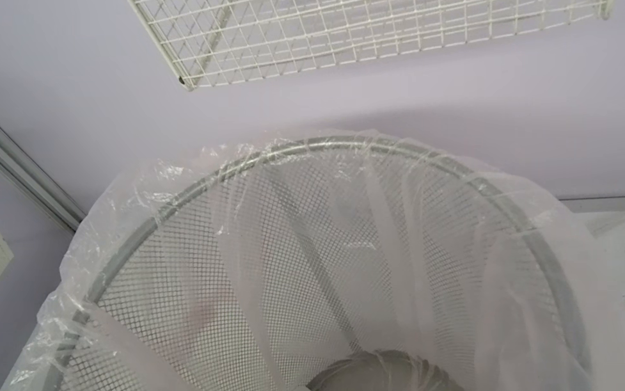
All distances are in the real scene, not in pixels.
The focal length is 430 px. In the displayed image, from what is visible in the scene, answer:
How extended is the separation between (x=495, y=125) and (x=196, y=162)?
0.35 meters

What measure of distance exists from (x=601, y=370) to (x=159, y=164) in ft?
0.86

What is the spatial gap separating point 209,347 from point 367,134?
0.653 feet

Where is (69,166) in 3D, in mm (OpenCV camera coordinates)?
(-381, -40, 710)

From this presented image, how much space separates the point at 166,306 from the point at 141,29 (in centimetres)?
32.3

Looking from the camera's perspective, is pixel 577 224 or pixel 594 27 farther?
pixel 594 27

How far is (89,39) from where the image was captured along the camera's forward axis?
20.76 inches

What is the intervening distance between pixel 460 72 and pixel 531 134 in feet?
0.37

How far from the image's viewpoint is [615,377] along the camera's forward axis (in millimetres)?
146

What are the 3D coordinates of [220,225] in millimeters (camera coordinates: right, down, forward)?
(-64, 21, 308)

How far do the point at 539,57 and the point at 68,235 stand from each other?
2.557ft

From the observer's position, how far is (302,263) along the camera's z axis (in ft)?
1.17

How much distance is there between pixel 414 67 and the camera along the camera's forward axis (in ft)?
1.52

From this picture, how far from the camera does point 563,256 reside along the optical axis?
18.2 cm

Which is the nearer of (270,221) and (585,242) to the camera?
(585,242)

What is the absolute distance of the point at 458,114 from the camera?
492 millimetres

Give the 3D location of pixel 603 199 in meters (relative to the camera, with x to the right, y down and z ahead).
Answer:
(0.360, 0.006, 0.516)

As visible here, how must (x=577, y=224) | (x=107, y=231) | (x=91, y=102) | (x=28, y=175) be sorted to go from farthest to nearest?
(x=28, y=175) > (x=91, y=102) > (x=107, y=231) > (x=577, y=224)

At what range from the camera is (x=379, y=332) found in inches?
16.54

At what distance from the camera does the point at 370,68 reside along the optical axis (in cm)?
47.6

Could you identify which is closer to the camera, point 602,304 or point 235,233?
point 602,304

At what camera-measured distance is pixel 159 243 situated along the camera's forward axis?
0.950ft

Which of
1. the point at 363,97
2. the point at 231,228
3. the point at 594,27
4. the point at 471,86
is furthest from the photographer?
the point at 363,97
